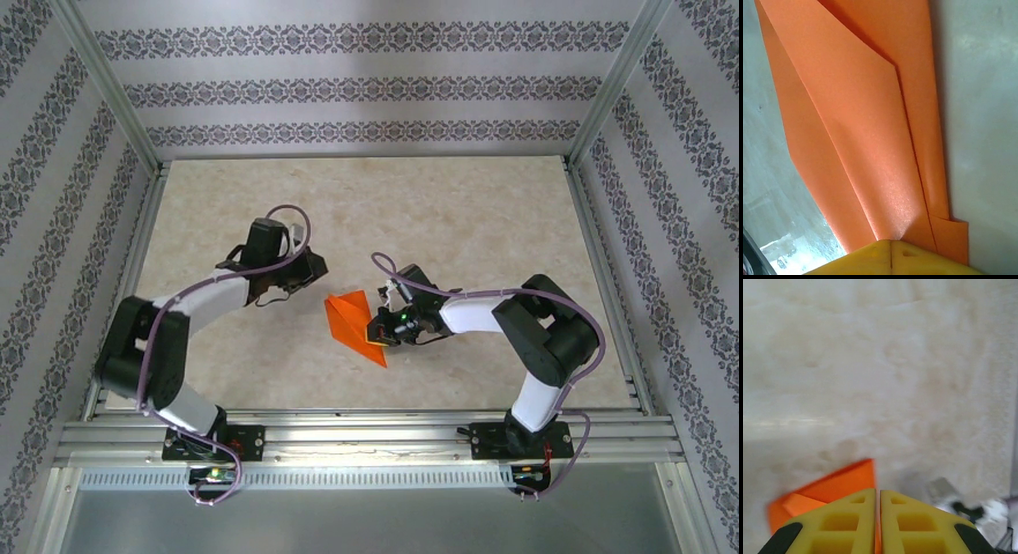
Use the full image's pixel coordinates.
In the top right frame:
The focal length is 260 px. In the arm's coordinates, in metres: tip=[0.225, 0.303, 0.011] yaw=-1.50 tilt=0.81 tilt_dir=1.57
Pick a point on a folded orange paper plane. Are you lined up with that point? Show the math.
Folded orange paper plane: pixel (869, 129)
Where the gripper would land if it went straight down: (894, 250)
Gap right in the picture ≈ -0.006 m
Gap up in the picture ≈ 0.048 m
Picture right, in the arm's axes = (cos(yaw), sin(yaw)) = (cos(-1.50), sin(-1.50)) = (0.071, -0.997)
Picture up, in the arm's axes = (-sin(yaw), cos(yaw)) = (0.997, 0.071)
Move = gap right × picture right + gap up × picture up = -0.006 × (0.071, -0.997) + 0.048 × (0.997, 0.071) = (0.047, 0.009) m
New position = tip + move = (0.225, 0.303) + (0.047, 0.009) = (0.272, 0.312) m
Length of the move = √(0.047² + 0.009²) = 0.048 m
Lined up (within 0.02 m)? 0.048 ≥ 0.02, so no
